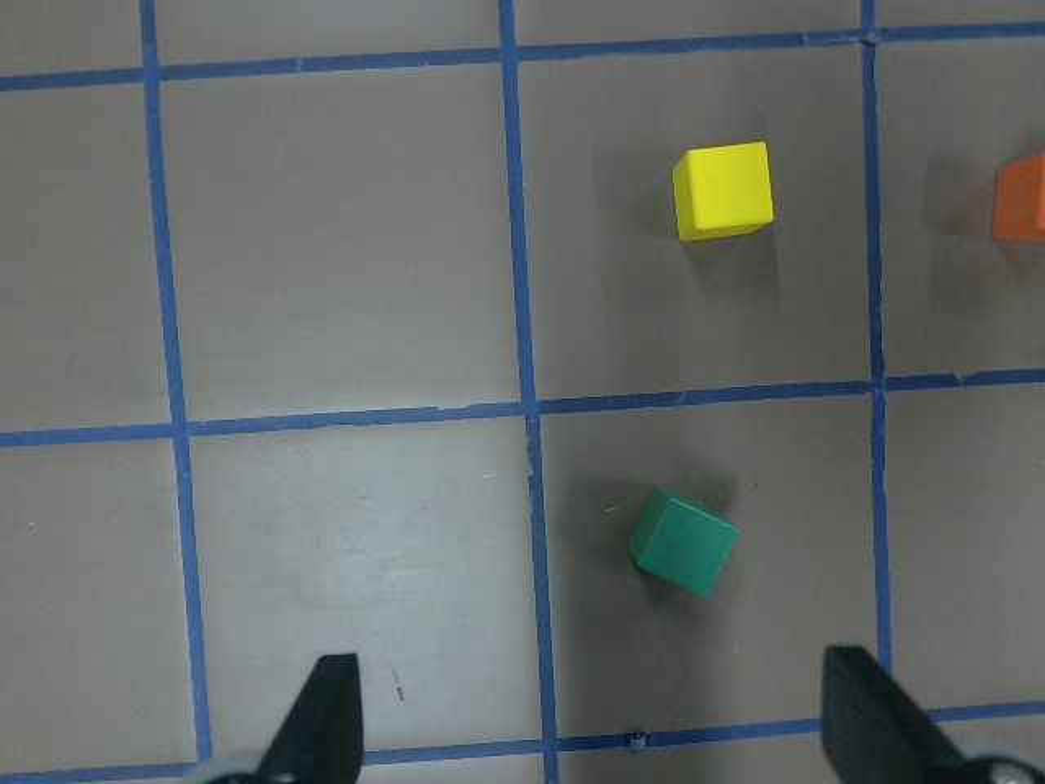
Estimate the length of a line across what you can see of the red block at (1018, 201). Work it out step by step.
Actual size: about 5.2 cm
Edge pixels: (1018, 160), (1018, 240)
Apparent size = 240 - 160 = 80 px
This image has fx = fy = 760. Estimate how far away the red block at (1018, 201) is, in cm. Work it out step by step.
Distance from the camera = focal length * actual size / apparent size = 760 * 5.2 / 80 = 49.4 cm
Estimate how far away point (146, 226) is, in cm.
50.6
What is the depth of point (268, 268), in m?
0.510
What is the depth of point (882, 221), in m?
0.518
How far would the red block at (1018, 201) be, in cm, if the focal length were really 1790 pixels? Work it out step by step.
Distance from the camera = focal length * actual size / apparent size = 1790 * 5.2 / 80 = 116.3 cm
